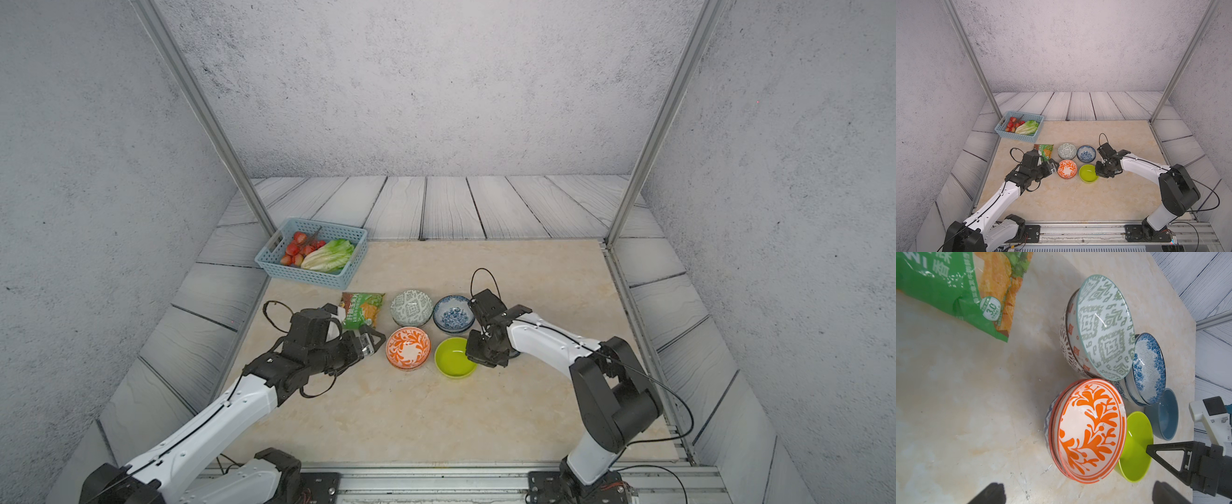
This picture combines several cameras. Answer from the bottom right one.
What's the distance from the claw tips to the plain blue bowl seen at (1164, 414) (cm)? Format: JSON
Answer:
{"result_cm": 39.8}
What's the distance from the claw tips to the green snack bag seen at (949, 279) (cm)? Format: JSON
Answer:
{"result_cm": 17.9}
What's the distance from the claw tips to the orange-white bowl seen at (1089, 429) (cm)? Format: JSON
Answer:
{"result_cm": 13.8}
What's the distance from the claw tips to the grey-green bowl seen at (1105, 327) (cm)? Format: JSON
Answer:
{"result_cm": 22.0}
